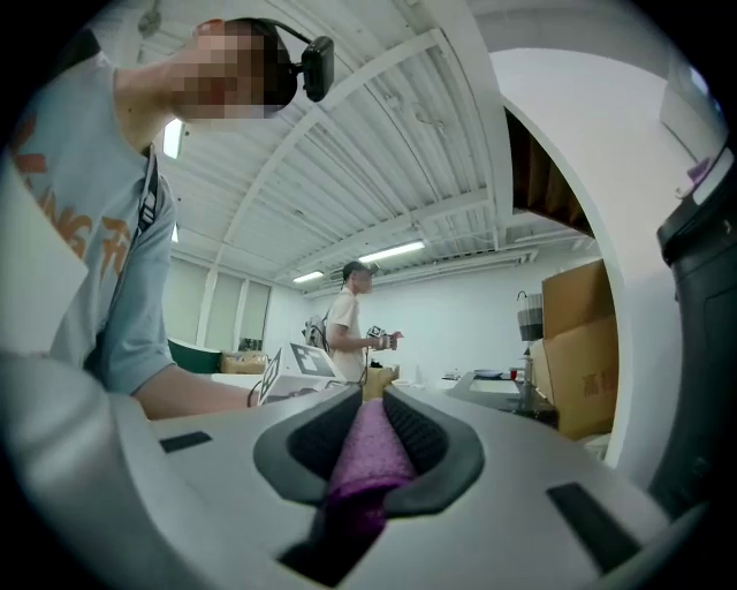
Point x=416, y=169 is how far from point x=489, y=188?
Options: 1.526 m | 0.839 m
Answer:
0.839 m
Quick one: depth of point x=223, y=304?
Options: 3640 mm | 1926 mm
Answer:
3640 mm
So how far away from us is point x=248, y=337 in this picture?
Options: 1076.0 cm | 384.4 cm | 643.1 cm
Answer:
384.4 cm
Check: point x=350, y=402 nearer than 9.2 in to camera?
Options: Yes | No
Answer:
Yes
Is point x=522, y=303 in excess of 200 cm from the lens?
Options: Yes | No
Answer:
No
